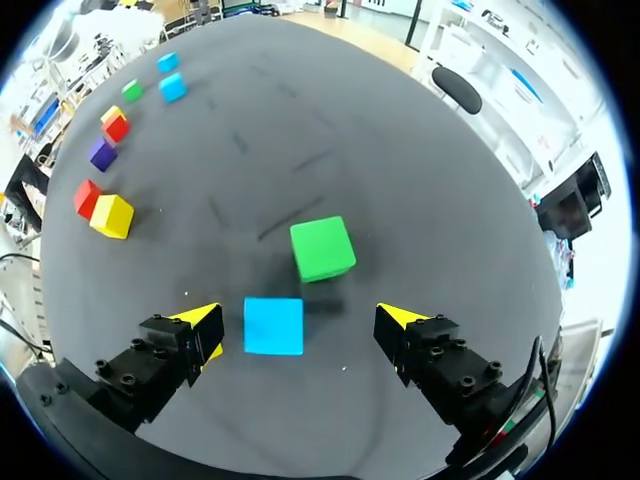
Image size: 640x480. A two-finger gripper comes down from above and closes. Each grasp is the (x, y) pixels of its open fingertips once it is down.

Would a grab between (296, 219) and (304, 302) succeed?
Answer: No

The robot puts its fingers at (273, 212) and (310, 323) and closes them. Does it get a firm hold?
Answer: No

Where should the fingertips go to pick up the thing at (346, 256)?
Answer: [[277, 264], [358, 247]]

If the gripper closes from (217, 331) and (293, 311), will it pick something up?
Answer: No

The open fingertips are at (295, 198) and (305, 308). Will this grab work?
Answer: No

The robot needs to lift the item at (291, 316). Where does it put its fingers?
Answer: [[235, 320], [320, 323]]

